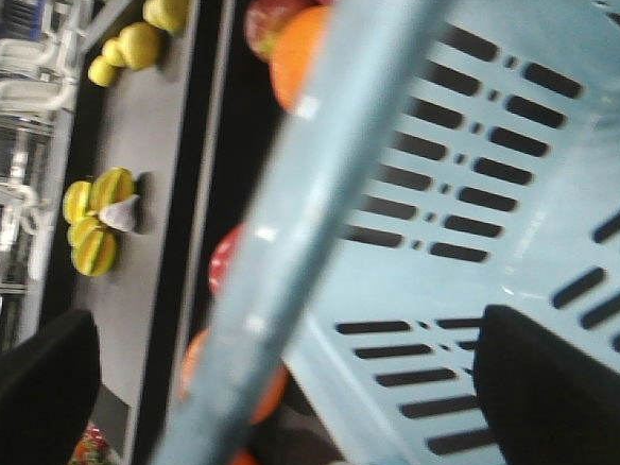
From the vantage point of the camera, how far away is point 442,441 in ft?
0.602

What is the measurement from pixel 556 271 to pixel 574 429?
21.6cm

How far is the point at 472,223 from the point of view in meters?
0.284

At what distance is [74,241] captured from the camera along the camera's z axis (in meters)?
1.003

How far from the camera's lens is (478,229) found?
0.288 meters

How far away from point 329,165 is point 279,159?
11 millimetres

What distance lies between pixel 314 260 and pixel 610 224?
0.245m

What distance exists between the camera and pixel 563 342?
0.334ft

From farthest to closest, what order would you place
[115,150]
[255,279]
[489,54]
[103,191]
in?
[115,150]
[103,191]
[489,54]
[255,279]

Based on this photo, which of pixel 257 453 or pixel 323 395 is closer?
pixel 323 395

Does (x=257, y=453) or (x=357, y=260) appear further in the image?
(x=257, y=453)

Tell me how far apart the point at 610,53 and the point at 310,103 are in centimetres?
22.4

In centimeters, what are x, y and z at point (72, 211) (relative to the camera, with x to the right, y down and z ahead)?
(-49.9, -4.4, 109.0)

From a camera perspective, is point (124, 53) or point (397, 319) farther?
point (124, 53)

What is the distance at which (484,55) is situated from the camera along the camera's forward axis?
0.234 metres

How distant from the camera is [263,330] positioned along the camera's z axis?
6.9cm

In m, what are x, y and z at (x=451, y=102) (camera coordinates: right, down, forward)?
(0.065, -0.060, 0.242)

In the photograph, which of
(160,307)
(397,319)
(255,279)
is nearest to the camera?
(255,279)

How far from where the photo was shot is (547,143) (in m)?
0.277

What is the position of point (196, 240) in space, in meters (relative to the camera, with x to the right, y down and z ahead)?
(-0.114, 0.008, 0.527)

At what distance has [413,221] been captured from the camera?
0.877ft

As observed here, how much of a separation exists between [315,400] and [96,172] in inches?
44.37

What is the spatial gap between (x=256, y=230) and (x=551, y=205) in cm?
25.7
